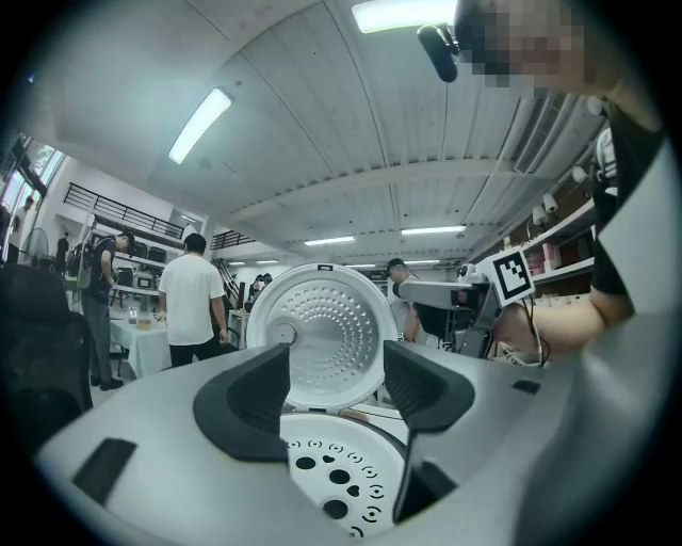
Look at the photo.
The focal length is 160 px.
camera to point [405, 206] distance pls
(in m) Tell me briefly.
Close to 2.79 m.
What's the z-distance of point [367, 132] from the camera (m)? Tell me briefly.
Roughly 1.45 m.
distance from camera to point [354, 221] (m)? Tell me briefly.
About 3.51 m from the camera.
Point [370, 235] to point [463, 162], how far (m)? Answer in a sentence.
It comes to 2.73 m.
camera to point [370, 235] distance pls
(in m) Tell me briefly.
About 4.11 m.
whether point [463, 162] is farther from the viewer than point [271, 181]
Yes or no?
no
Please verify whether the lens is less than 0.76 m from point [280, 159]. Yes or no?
no
